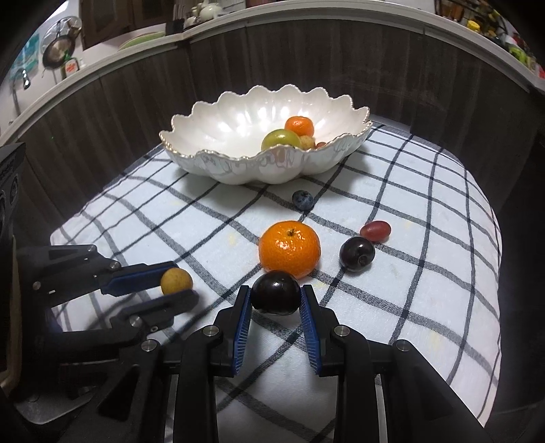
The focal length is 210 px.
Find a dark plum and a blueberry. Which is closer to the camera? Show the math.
Dark plum: at (275, 292), depth ≈ 10.6 cm
Blueberry: at (303, 200), depth ≈ 19.9 cm
Compare the depths: 10.6 < 19.9
Answer: dark plum
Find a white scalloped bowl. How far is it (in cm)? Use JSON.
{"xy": [216, 142], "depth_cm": 30.7}
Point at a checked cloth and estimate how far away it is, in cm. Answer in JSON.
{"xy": [428, 289], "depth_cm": 13.3}
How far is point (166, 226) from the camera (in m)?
0.206
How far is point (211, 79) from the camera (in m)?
0.721
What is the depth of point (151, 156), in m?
0.319
